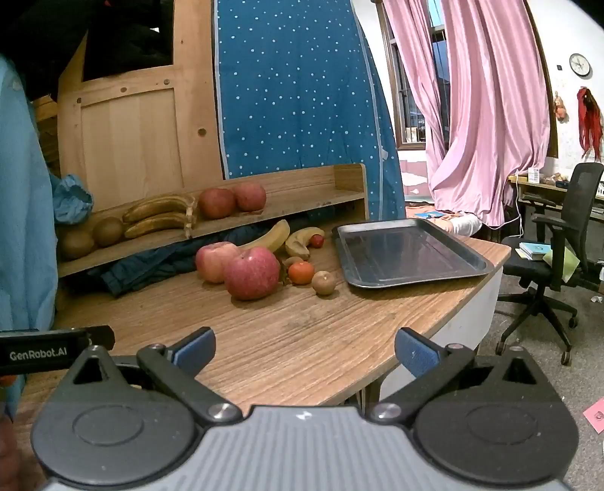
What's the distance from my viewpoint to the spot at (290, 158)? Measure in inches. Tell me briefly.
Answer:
The distance from the camera to the spot at (290, 158) is 25.5 inches.
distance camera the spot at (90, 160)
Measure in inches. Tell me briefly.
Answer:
Relative to the camera, the spot at (90, 160) sits at a depth of 15.7 inches.
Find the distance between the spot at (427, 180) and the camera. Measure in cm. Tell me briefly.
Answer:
The estimated depth of the spot at (427, 180) from the camera is 247.6 centimeters.
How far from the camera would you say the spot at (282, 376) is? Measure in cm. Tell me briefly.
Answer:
The distance between the lens and the spot at (282, 376) is 20.1 centimeters.
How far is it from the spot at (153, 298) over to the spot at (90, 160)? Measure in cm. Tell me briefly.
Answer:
The distance separating the spot at (153, 298) and the spot at (90, 160) is roughly 32.1 centimeters.
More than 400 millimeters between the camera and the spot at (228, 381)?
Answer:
no
